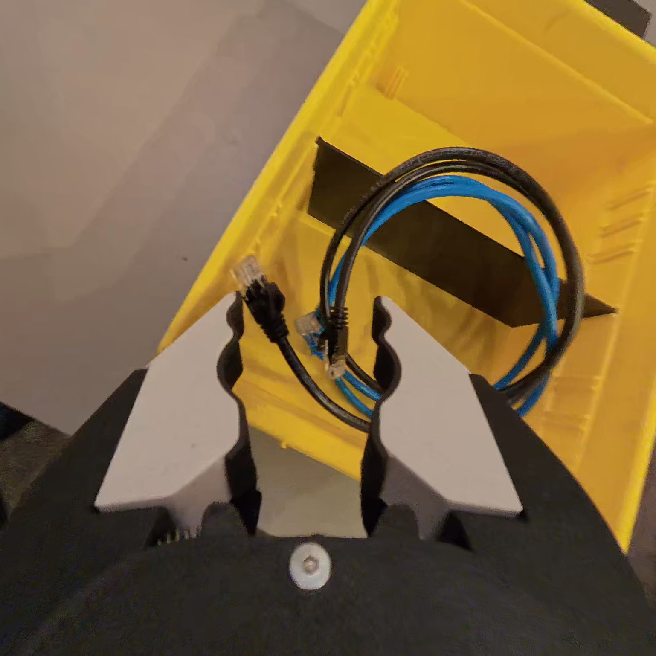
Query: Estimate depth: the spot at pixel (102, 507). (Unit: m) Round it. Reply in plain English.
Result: The spot at pixel (102, 507) lies at roughly 0.06 metres from the camera.
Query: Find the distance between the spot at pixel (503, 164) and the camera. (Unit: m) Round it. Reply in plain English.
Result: In this image, the depth of the spot at pixel (503, 164) is roughly 0.17 metres.
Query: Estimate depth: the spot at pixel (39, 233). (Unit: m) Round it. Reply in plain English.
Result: From the look of it, the spot at pixel (39, 233) is 0.21 metres from the camera.
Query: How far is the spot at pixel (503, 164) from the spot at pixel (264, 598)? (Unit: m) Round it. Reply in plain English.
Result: The estimated distance from the spot at pixel (264, 598) to the spot at pixel (503, 164) is 0.20 metres.
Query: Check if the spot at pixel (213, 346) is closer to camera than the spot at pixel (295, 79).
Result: Yes
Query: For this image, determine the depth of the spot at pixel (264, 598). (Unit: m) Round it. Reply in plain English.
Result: Relative to the camera, the spot at pixel (264, 598) sits at a depth of 0.05 metres.
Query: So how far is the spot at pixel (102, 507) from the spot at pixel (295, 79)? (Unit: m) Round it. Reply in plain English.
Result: distance from the spot at pixel (102, 507) to the spot at pixel (295, 79) is roughly 0.32 metres
